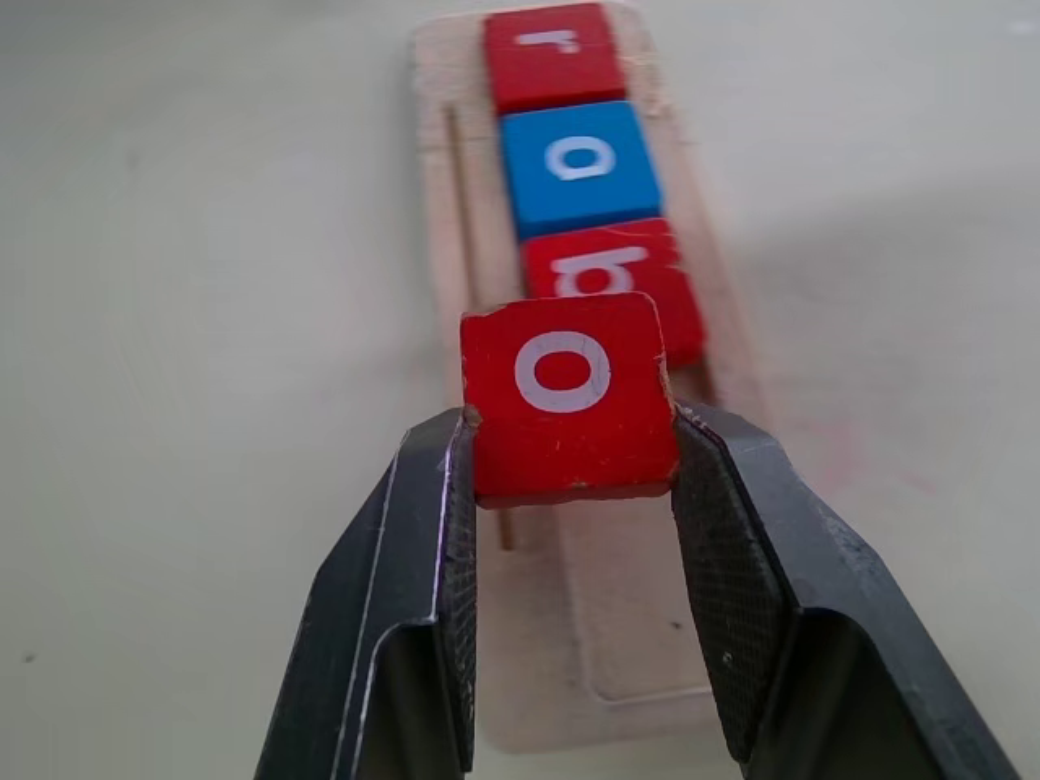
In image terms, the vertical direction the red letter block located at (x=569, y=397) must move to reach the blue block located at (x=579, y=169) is up.
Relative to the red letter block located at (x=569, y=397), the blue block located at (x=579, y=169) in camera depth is farther.
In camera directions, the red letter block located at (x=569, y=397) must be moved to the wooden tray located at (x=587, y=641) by 0.4 centimetres to the right, 4.1 centimetres down and 1.2 centimetres forward.
